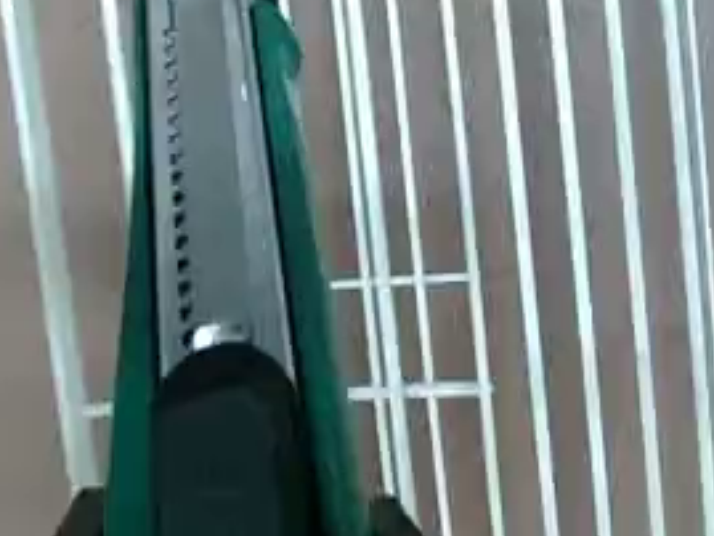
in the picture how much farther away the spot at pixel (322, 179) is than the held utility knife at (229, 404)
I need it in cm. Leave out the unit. 25.2
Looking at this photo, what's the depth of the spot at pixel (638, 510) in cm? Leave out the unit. 39.8
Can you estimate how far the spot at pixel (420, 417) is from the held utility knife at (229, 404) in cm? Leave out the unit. 27.5
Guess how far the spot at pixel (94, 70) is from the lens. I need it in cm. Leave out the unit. 38.6
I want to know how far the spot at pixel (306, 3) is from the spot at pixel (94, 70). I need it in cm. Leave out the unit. 8.7
